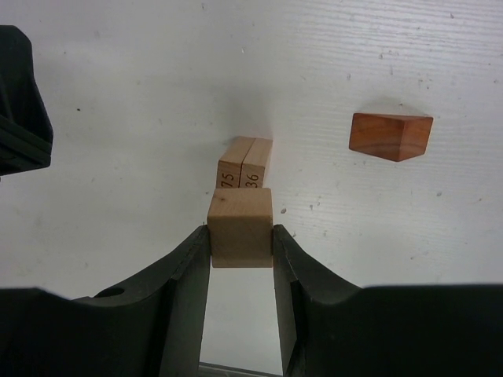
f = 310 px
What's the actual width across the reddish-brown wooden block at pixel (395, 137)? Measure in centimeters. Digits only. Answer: 3.2
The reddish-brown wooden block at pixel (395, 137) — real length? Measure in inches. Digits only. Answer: 2.3
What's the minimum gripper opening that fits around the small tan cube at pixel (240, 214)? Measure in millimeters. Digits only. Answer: 29
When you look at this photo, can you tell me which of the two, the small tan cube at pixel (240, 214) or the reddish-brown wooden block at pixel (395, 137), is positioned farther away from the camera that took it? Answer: reddish-brown wooden block
